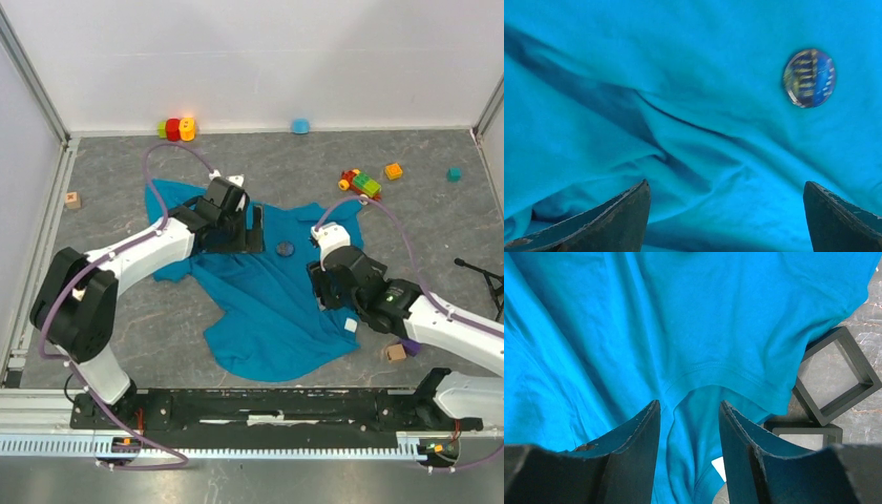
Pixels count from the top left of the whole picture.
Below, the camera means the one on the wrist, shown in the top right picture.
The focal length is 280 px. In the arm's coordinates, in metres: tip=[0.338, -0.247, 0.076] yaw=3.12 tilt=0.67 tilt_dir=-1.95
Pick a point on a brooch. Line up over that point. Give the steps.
Brooch: at (809, 78)
Going straight down, the gripper lands at: (706, 159)
Gap right in the picture ≈ 0.082 m
Gap up in the picture ≈ 0.056 m
Picture right, in the arm's axes = (cos(yaw), sin(yaw)) = (cos(3.12), sin(3.12)) = (-1.000, 0.022)
Picture up, in the arm's axes = (-sin(yaw), cos(yaw)) = (-0.022, -1.000)
Move = gap right × picture right + gap up × picture up = 0.082 × (-1.000, 0.022) + 0.056 × (-0.022, -1.000) = (-0.083, -0.054) m
Target = tip + move = (0.338, -0.247) + (-0.083, -0.054) = (0.255, -0.301) m
Length of the move = √((-0.083)² + (-0.054)²) = 0.099 m
Lined up before moving (within 0.02 m)? 0.099 ≥ 0.02, so no
